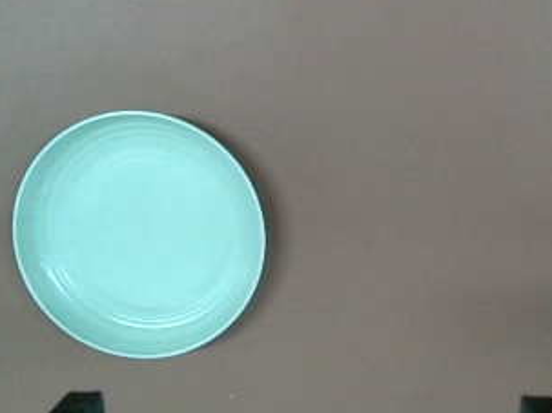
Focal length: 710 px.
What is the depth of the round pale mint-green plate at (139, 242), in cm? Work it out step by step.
Real size: about 19.8 cm
Opposite edges: (13, 234), (265, 234)
Size in pixels = 265 - 13 = 252 px
Distance from the camera = focal length * real size / size in pixels = 710 * 19.8 / 252 = 55.8 cm
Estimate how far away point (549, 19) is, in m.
0.545
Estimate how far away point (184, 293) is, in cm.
57.6
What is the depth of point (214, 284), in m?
0.572
